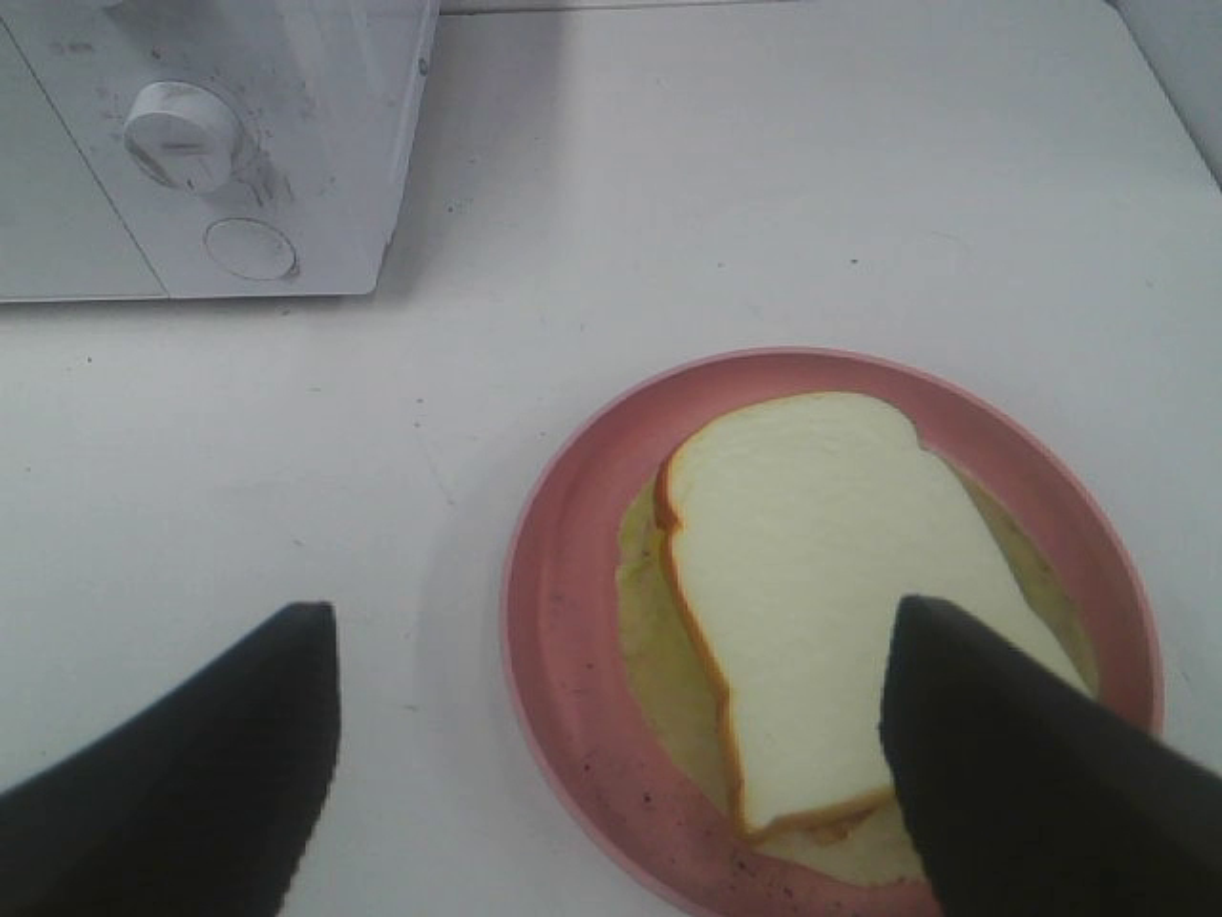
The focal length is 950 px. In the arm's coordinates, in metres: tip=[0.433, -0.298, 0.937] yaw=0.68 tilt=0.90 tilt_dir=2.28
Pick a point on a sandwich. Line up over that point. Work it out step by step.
Sandwich: at (821, 595)
Going straight down, the gripper lands at: (616, 851)
Offset right in the image ≈ 0.064 m
Offset up in the image ≈ 0.069 m
Image right, in the arm's axes = (cos(yaw), sin(yaw)) = (cos(0.68), sin(0.68)) = (0.778, 0.629)
Image up, in the arm's axes = (-sin(yaw), cos(yaw)) = (-0.629, 0.778)
Move = offset right * image right + offset up * image up = 0.064 * (0.778, 0.629) + 0.069 * (-0.629, 0.778) = (0.006, 0.094) m
Goal = tip + move = (0.433, -0.298) + (0.006, 0.094) = (0.439, -0.204) m
Length of the move = sqrt(0.006^2 + 0.094^2) = 0.094 m
Lined up already (within 0.02 m)? 0.094 >= 0.02, so no
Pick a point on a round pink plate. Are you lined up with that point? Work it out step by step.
Round pink plate: at (556, 633)
Going straight down, the gripper lands at: (616, 851)
Offset right in the image ≈ -0.020 m
Offset up in the image ≈ 0.072 m
Image right, in the arm's axes = (cos(yaw), sin(yaw)) = (cos(0.68), sin(0.68)) = (0.778, 0.629)
Image up, in the arm's axes = (-sin(yaw), cos(yaw)) = (-0.629, 0.778)
Move = offset right * image right + offset up * image up = -0.020 * (0.778, 0.629) + 0.072 * (-0.629, 0.778) = (-0.061, 0.043) m
Goal = tip + move = (0.433, -0.298) + (-0.061, 0.043) = (0.372, -0.255) m
Length of the move = sqrt((-0.061)^2 + 0.043^2) = 0.075 m
Lined up (within 0.02 m)? 0.075 >= 0.02, so no
